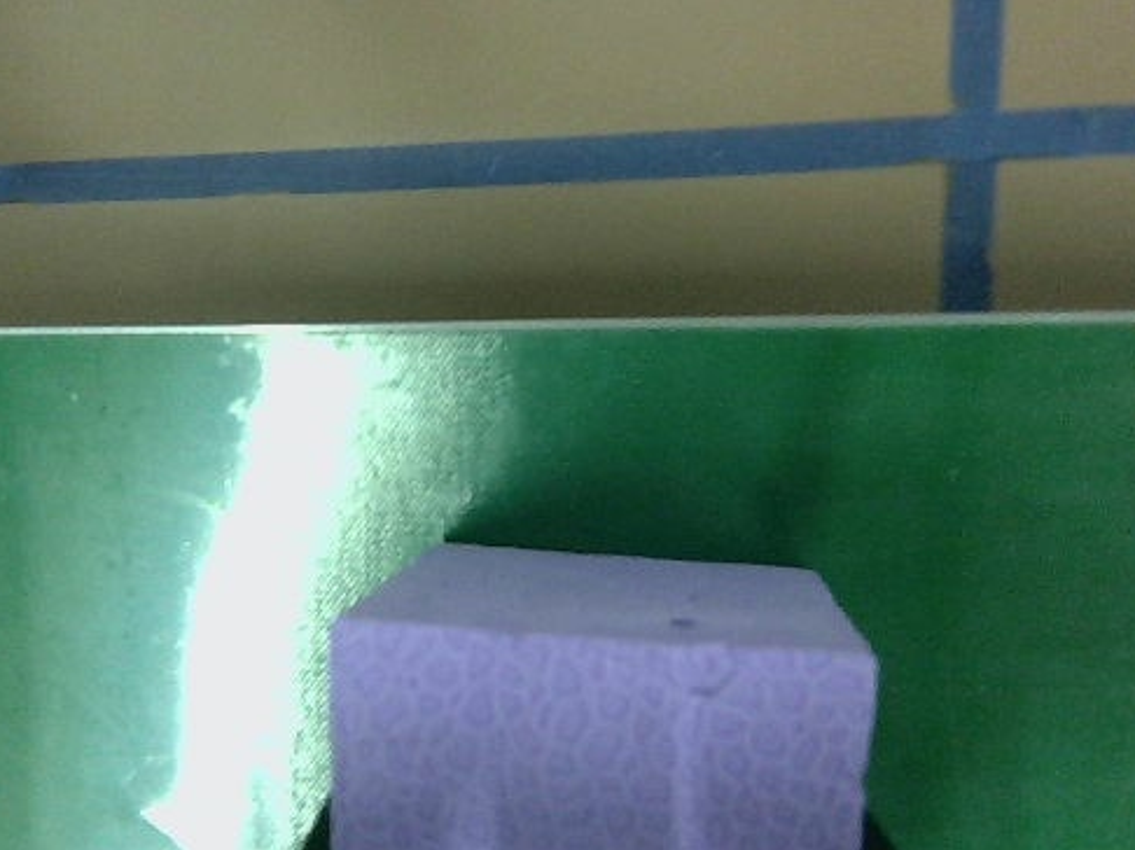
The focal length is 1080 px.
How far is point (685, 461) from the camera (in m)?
0.168
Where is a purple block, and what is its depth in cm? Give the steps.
Location: (601, 757)
Edges: (337, 775), (862, 775)
Size in pixels = 862 − 337 = 525 px
Physical size ≈ 6.1 cm
Distance = focal length × physical size ÷ size in pixels = 1080 × 6.1 ÷ 525 = 12.5 cm
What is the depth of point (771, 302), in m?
0.230
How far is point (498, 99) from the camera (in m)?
0.238
